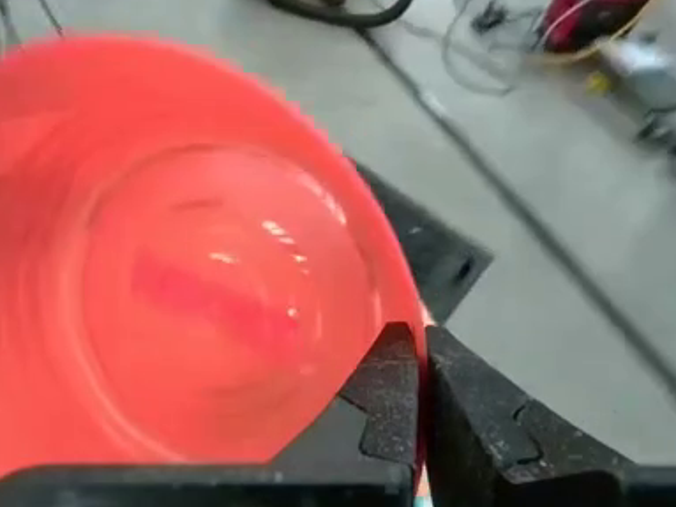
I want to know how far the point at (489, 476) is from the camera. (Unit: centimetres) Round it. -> 6 cm
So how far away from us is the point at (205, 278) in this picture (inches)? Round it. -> 6 in
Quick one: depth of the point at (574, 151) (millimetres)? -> 2492 mm
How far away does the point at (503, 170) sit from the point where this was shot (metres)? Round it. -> 2.29 m
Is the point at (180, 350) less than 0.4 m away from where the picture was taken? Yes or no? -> yes
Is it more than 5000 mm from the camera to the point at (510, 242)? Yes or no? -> no
